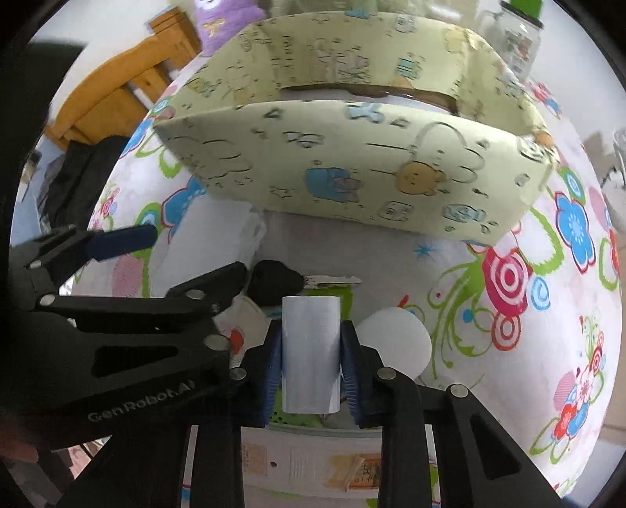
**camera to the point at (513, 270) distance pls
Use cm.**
13.3 cm

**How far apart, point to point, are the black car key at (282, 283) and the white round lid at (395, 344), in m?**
0.081 m

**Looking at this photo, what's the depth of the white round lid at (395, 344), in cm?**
12.1 cm

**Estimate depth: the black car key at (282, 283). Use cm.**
15.7 cm

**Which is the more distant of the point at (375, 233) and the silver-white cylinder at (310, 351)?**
the point at (375, 233)

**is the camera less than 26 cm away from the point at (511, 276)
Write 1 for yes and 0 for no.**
1

